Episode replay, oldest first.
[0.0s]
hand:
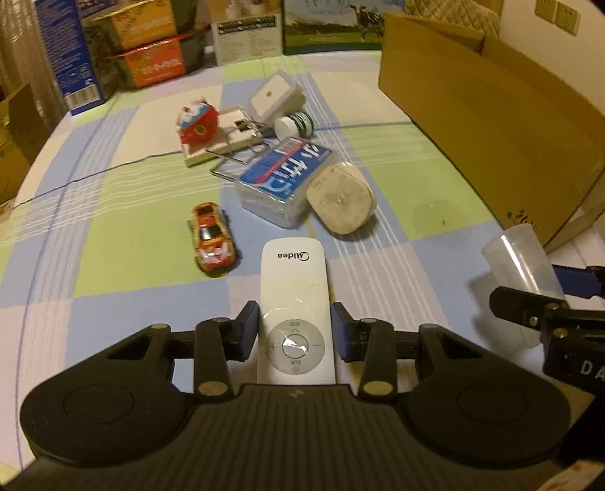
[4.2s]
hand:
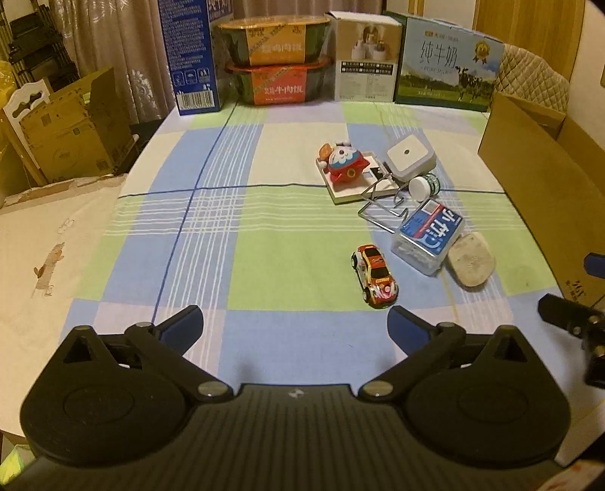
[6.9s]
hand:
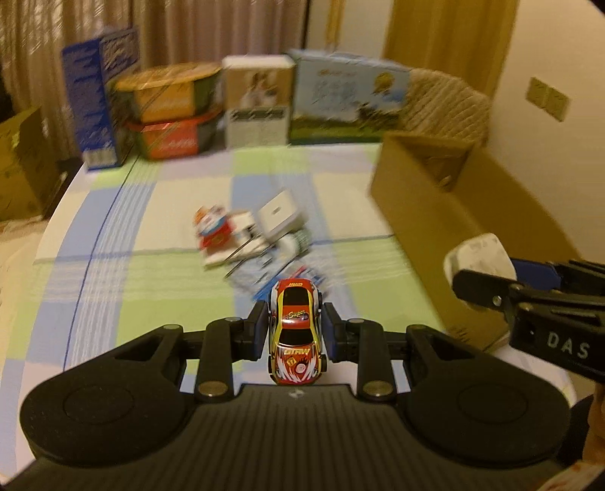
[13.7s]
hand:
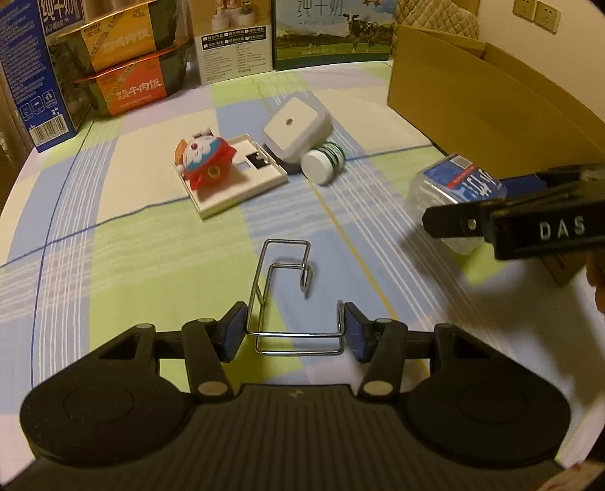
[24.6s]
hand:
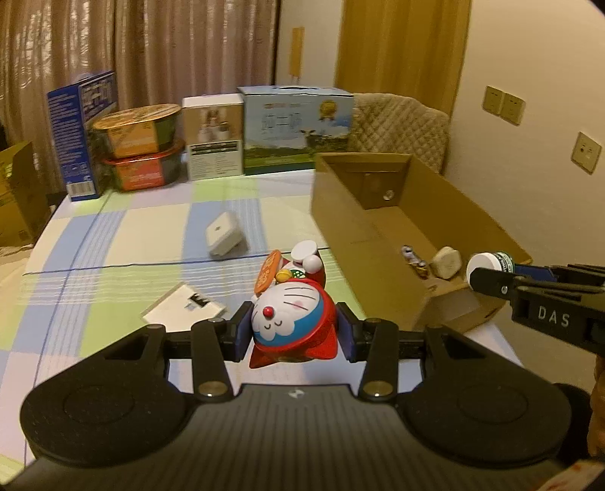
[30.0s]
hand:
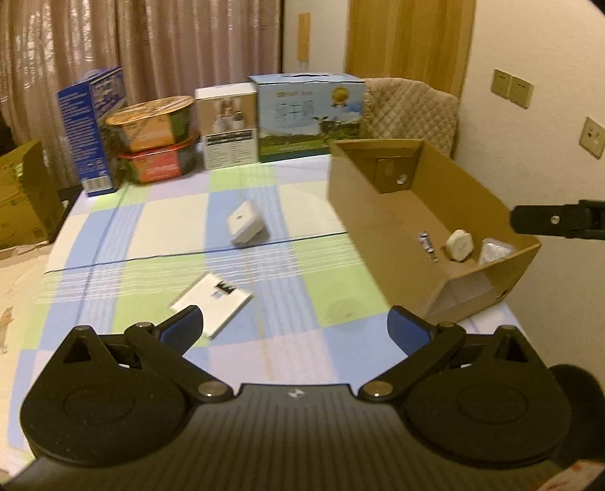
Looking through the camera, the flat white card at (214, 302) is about 15 inches away.
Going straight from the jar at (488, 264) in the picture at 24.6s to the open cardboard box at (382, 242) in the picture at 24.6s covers 6 inches.
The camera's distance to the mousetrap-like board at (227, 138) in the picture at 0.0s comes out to 12 inches.
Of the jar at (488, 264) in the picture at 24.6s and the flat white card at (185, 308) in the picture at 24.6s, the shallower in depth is the jar.
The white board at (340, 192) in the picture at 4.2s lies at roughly 13 inches from the camera.
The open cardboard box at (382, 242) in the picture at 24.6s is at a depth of 12 inches.
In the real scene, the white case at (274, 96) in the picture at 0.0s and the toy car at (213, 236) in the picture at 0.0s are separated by 7 inches, point to point.
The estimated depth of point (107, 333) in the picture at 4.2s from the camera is 9 inches.
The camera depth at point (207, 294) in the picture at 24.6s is 15 inches.
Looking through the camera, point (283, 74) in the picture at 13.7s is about 17 inches away.
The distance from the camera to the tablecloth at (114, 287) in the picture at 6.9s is 12 inches.
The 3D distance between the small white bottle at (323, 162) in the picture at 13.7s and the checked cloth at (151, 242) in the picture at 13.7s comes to 6 inches.
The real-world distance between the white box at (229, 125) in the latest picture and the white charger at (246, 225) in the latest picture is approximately 11 inches.
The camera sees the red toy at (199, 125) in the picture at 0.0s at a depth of 11 inches.
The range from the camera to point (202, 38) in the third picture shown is 43 inches.
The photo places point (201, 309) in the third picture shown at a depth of 12 inches.
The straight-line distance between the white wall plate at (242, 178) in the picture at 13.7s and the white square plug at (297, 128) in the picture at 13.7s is 3 inches.
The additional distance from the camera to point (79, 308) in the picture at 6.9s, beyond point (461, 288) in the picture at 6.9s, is 5 inches.
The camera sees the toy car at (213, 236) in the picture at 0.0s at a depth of 8 inches.
